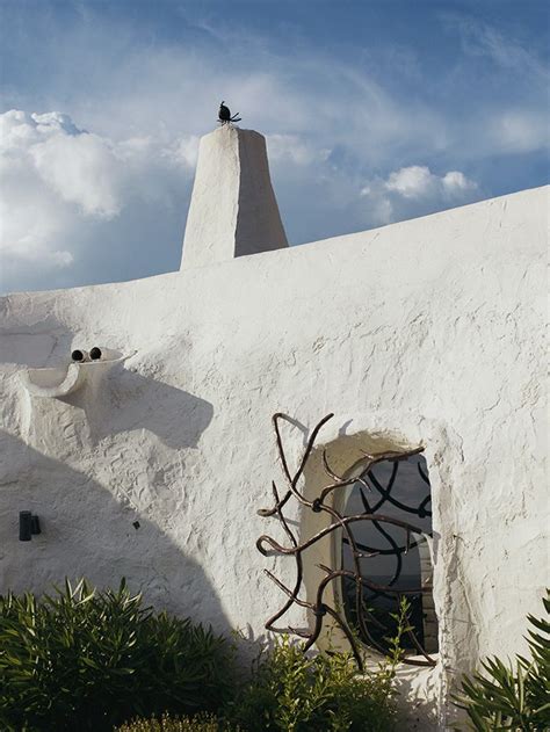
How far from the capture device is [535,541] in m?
5.56

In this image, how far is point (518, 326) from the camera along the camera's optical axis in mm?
5953

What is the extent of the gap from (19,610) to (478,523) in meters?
3.26

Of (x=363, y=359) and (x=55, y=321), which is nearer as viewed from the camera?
(x=363, y=359)

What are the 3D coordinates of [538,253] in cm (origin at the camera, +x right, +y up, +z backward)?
(167, 71, -605)

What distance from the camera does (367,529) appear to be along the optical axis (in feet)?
41.1

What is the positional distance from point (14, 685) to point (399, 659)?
2.51 m

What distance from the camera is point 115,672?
20.5 ft

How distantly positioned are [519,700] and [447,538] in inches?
44.8

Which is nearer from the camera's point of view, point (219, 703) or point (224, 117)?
point (219, 703)

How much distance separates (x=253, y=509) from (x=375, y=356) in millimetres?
1448

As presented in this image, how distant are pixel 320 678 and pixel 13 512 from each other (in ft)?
11.0

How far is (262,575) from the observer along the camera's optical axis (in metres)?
6.79

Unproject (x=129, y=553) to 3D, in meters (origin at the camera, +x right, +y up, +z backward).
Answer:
(-1.15, -1.48, -7.51)

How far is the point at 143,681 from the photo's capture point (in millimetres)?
6430

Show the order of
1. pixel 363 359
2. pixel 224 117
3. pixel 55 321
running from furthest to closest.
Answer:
pixel 224 117 → pixel 55 321 → pixel 363 359

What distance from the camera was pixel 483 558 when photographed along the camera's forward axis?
575 centimetres

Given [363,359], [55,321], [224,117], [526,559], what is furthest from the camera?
[224,117]

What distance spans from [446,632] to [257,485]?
5.85ft

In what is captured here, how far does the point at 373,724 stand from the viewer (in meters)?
5.80

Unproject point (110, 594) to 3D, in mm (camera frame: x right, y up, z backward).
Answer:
(-1190, -1657, -6914)

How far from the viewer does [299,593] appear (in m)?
6.61

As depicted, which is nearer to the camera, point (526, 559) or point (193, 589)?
point (526, 559)
